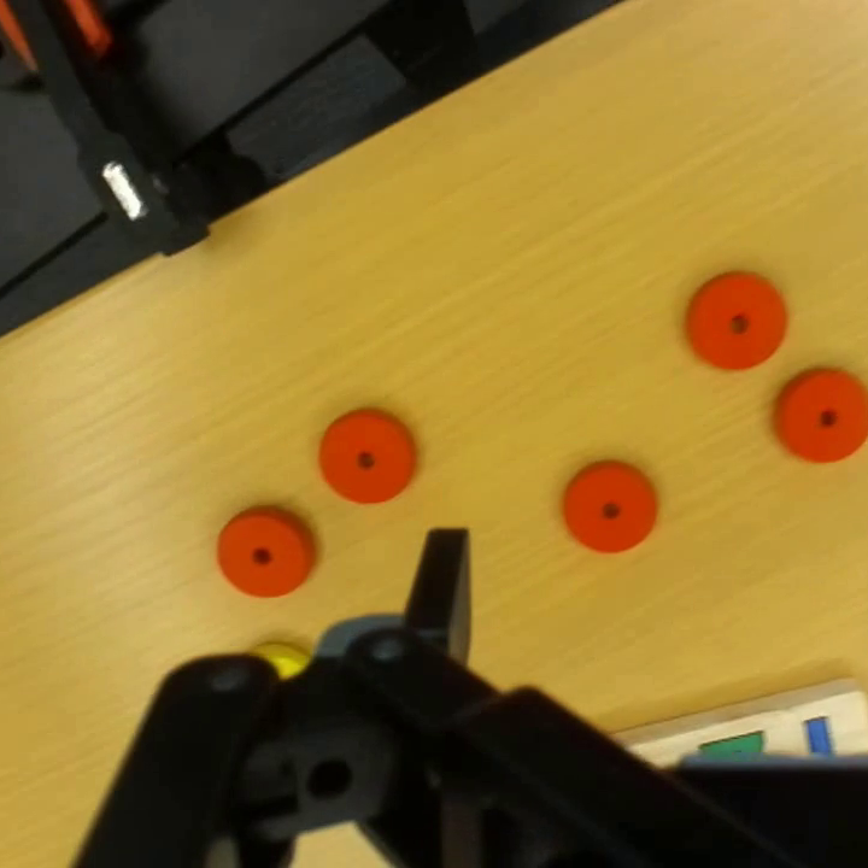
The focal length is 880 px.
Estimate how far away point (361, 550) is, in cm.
36.2
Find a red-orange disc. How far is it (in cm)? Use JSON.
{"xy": [825, 417], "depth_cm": 34.5}
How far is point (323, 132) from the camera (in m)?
0.331
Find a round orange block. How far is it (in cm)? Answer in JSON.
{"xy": [263, 540], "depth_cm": 34.8}
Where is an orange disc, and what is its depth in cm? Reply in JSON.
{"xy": [611, 496], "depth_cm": 34.7}
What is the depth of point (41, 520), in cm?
35.7
